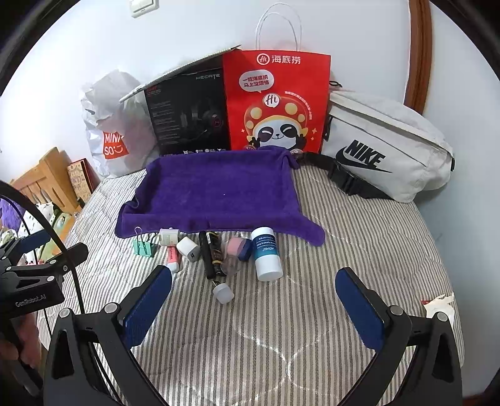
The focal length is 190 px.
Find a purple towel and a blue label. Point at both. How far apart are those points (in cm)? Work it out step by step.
Purple towel: pixel (231, 190), depth ≈ 39.4 cm
Blue label: pixel (264, 244), depth ≈ 26.9 cm
Difference in the image plane ≈ 10.9 cm
Depth difference = 39.4 − 26.9 = 12.5 cm
Distance = √(difference in the image plane² + depth difference²) = √(10.9² + 12.5²) = 16.6 cm
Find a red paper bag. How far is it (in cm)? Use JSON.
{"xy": [277, 92], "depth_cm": 35.9}
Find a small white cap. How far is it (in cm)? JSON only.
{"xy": [222, 292], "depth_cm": 23.7}
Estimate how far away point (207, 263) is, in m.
0.271
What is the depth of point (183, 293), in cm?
25.3
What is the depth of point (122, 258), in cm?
29.2
